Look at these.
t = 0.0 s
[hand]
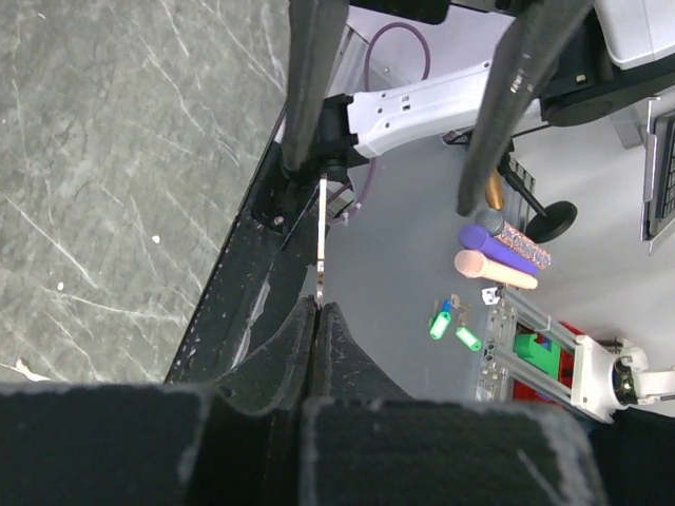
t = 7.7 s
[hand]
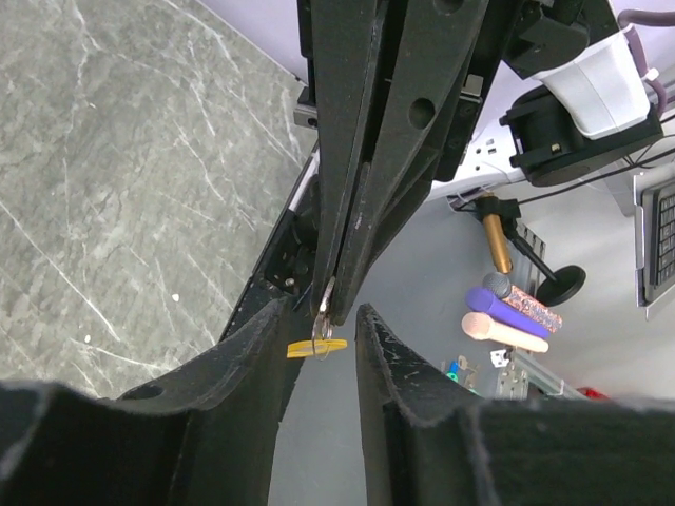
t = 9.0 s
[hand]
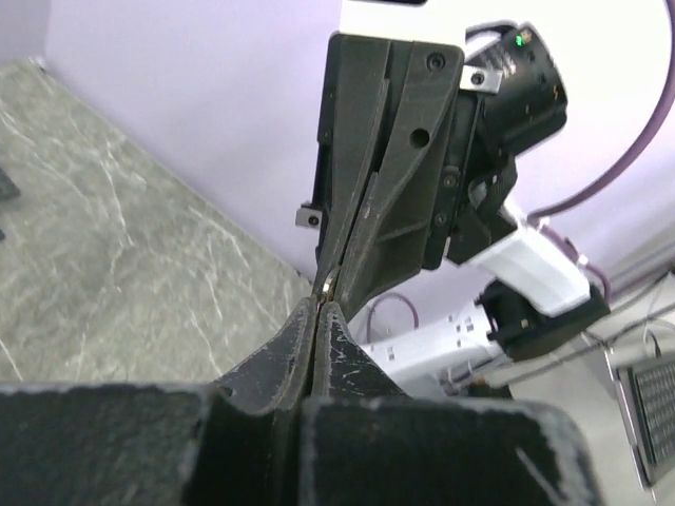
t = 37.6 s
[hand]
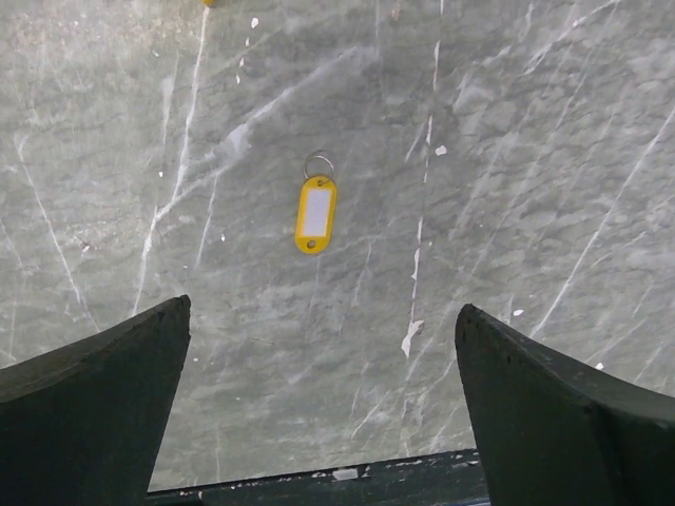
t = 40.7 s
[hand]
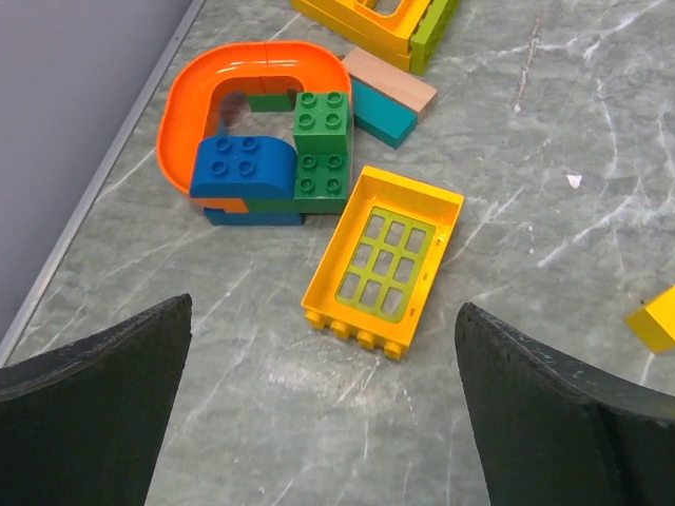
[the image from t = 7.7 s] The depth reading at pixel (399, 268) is 31 inches.
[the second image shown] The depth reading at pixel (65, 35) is 23 inches.
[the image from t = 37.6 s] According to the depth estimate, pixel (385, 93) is 10 inches from the camera.
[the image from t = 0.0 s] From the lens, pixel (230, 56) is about 24 inches away.
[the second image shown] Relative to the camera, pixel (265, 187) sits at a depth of 27 inches.
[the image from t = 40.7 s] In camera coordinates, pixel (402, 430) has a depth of 10 inches.
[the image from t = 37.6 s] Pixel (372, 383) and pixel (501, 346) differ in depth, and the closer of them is pixel (501, 346).
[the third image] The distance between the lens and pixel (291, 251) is 36 inches.
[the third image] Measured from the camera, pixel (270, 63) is 28 inches away.
